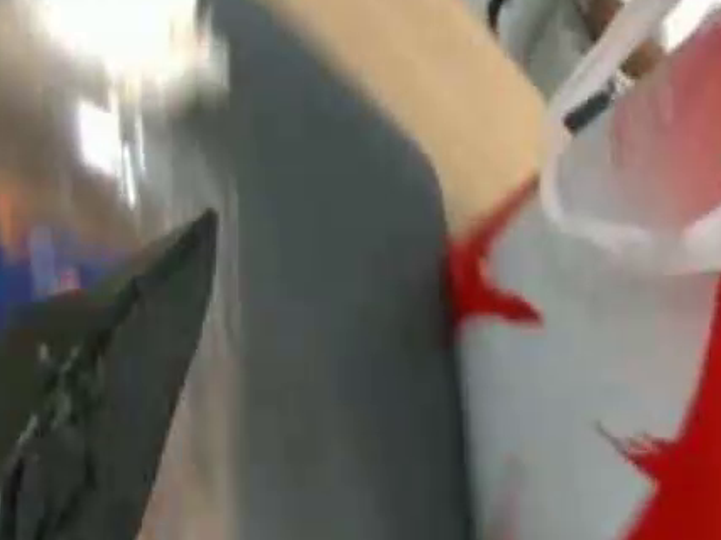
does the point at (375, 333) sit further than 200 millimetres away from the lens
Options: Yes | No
Yes
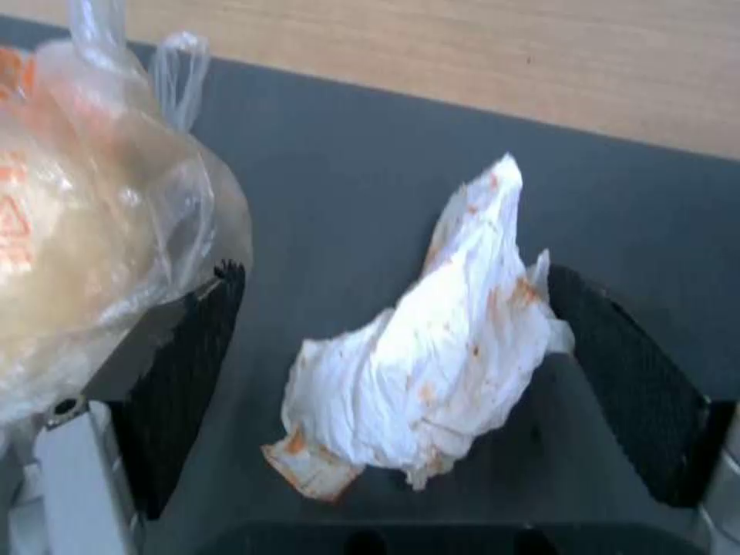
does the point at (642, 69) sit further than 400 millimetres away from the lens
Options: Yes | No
No
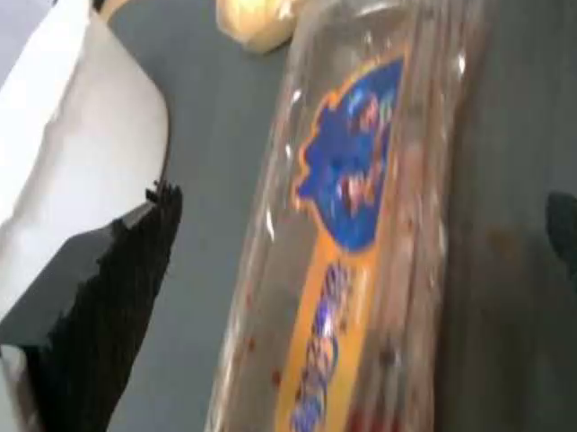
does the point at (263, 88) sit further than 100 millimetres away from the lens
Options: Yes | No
Yes
